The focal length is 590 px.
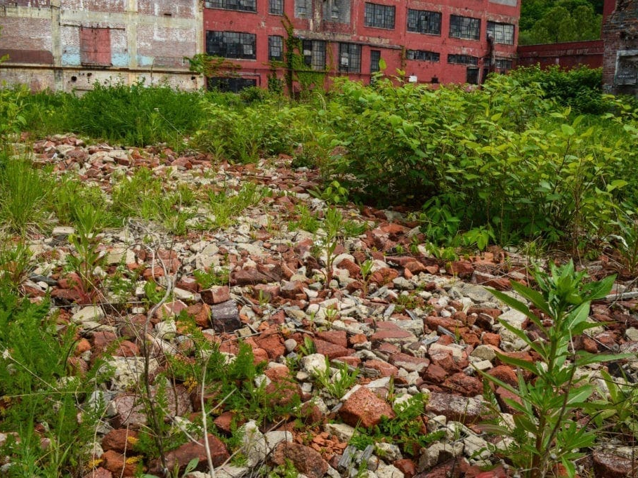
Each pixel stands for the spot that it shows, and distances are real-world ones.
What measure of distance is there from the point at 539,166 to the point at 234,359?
2.87 metres

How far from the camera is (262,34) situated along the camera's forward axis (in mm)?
26794

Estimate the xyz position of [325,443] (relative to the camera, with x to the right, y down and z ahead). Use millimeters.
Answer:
(25, 779, 2225)

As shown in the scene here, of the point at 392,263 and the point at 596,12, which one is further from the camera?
the point at 596,12

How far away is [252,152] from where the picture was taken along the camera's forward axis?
695 cm

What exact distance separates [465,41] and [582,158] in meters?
32.2

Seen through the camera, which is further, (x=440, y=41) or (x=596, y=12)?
(x=596, y=12)

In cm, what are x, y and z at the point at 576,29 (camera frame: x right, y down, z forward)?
(1790, -1455, 4063)

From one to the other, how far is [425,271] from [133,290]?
1.92 meters

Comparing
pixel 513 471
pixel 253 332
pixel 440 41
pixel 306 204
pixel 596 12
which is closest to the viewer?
pixel 513 471

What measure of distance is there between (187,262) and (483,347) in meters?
1.96

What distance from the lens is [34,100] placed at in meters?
9.62

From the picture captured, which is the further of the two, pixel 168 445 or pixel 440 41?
pixel 440 41

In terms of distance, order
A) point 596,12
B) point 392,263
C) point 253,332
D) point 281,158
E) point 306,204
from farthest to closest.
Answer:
point 596,12
point 281,158
point 306,204
point 392,263
point 253,332

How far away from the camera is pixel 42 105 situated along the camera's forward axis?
864 cm

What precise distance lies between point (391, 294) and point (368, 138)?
213 centimetres

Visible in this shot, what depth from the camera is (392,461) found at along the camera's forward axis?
2.16 metres

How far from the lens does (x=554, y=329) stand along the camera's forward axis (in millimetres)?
1765

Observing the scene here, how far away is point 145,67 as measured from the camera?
79.6 feet

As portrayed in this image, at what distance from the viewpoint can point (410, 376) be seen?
8.78 ft

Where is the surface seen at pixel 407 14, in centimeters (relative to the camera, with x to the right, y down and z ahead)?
(468, -1193, 3106)

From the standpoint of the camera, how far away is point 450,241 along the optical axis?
14.5ft

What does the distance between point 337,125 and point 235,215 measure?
6.33 feet
